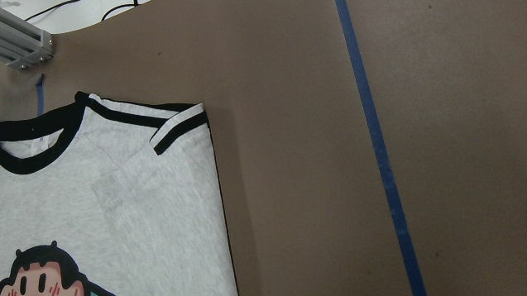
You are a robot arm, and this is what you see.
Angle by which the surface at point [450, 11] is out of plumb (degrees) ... 90
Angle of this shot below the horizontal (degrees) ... 66
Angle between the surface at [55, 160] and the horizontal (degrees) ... 3
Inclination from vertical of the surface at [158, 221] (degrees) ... 68
